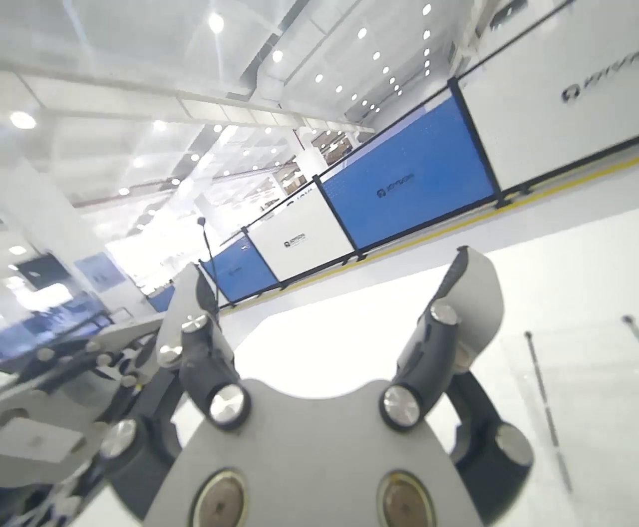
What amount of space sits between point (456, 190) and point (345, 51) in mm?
7332

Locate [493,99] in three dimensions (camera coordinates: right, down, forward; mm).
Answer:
(1138, -1027, 1507)

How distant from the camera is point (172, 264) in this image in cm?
633.9

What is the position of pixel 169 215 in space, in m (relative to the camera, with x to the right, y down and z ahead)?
(-4.804, -1.164, 6.949)

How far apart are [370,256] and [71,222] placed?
535.7cm

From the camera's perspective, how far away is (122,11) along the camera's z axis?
14.771ft

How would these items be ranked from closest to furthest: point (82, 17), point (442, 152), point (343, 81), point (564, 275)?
1. point (564, 275)
2. point (442, 152)
3. point (82, 17)
4. point (343, 81)

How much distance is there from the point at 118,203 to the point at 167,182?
1.64 metres

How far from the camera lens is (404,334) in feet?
1.12

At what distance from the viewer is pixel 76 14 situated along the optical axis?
4124 mm

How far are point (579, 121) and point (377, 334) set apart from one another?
69.82 inches

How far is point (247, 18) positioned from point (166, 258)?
6518 millimetres

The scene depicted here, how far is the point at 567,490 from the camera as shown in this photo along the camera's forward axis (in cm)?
14.3

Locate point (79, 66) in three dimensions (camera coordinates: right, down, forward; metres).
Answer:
(-5.251, -4.014, 4.704)

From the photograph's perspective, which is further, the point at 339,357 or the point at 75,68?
the point at 75,68

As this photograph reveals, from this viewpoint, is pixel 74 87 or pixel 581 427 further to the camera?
pixel 74 87

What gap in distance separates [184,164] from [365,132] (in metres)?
6.49

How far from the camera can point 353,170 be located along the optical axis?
7.855 ft

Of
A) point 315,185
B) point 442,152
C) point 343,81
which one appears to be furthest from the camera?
point 343,81

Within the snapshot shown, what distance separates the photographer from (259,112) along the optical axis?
8123 mm

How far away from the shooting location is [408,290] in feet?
1.43

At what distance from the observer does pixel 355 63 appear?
23.111 ft

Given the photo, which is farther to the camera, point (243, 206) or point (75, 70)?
point (243, 206)
